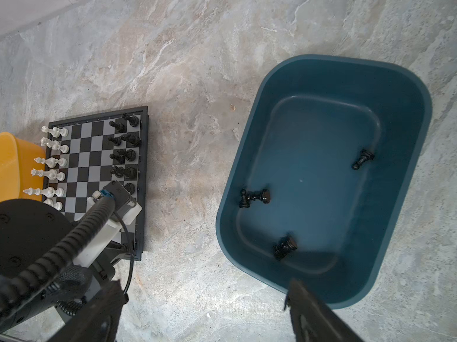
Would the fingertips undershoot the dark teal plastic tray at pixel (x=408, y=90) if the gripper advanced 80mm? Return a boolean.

true

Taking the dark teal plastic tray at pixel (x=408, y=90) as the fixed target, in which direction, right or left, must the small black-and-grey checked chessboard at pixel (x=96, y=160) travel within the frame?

right

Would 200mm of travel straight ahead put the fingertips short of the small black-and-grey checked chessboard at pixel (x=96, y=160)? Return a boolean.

true

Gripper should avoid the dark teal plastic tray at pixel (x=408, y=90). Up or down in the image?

down

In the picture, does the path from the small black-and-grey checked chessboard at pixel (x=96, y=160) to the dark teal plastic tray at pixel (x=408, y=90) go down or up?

up

